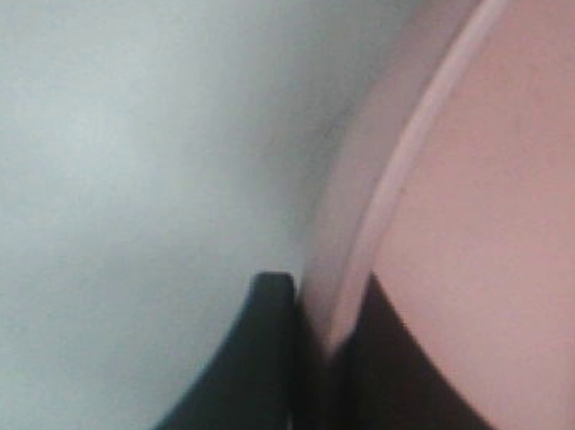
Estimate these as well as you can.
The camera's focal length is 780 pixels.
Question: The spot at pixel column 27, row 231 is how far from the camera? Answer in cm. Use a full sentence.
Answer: From where the picture was taken, the spot at pixel column 27, row 231 is about 20.2 cm away.

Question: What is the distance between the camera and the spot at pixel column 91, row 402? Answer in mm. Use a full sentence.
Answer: The depth of the spot at pixel column 91, row 402 is 224 mm.

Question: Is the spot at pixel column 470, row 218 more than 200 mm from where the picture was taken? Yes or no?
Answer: No

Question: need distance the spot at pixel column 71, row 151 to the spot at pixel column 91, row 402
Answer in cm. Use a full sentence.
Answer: From the spot at pixel column 71, row 151 to the spot at pixel column 91, row 402 it is 7.1 cm.

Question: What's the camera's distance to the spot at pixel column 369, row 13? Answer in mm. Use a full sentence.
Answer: The distance from the camera to the spot at pixel column 369, row 13 is 223 mm.

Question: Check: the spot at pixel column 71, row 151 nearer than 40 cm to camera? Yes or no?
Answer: Yes

